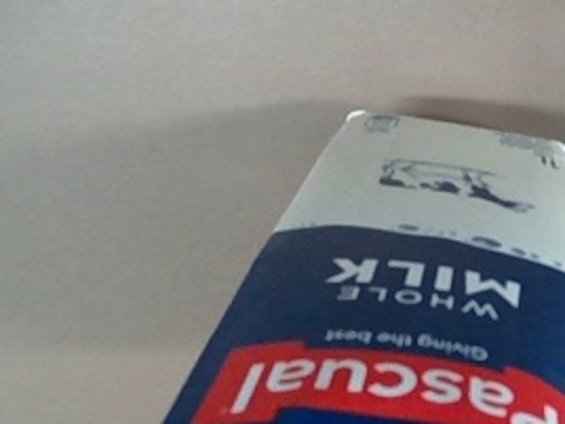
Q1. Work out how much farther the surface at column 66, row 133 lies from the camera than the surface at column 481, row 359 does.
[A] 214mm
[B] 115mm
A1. A

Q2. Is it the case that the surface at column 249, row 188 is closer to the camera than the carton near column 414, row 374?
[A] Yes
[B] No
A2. B

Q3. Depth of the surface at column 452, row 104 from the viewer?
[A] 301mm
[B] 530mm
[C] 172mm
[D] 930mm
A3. A

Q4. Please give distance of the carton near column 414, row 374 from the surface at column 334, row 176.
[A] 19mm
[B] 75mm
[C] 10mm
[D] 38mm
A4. B

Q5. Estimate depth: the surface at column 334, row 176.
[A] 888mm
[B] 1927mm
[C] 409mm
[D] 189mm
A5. D

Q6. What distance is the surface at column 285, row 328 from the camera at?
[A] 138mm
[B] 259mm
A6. A

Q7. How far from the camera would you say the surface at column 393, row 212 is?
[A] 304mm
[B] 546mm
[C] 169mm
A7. C

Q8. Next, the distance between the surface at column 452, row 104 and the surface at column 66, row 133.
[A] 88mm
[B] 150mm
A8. B

